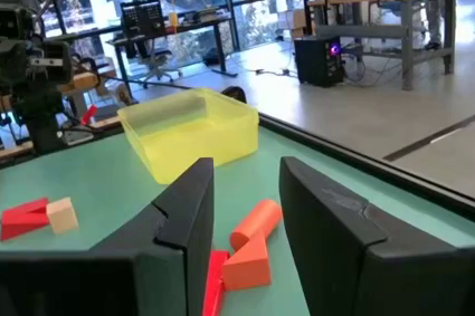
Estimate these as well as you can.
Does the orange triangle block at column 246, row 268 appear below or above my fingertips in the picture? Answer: below
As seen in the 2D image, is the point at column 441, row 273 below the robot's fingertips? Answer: yes
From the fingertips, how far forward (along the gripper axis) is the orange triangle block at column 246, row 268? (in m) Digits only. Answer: 0.152
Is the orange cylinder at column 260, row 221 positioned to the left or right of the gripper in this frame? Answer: right
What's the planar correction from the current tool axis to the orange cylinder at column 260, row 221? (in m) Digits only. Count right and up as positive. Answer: (0.030, -0.174)
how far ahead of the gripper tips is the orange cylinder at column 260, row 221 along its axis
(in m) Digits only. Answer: 0.209
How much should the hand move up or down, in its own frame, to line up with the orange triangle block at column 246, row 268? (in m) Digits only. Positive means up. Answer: -0.180
